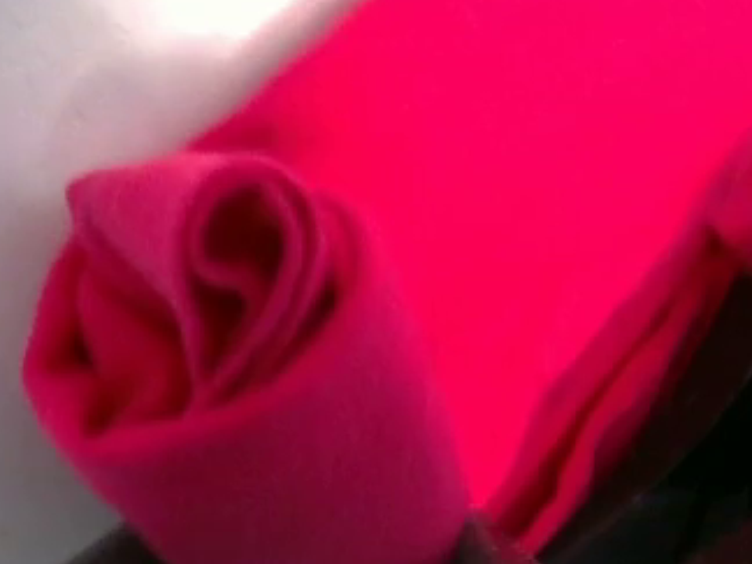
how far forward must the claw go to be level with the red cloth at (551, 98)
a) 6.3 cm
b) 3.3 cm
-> a)
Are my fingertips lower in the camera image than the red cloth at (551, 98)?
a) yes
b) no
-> a)
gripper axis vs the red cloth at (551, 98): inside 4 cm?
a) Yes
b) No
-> b)
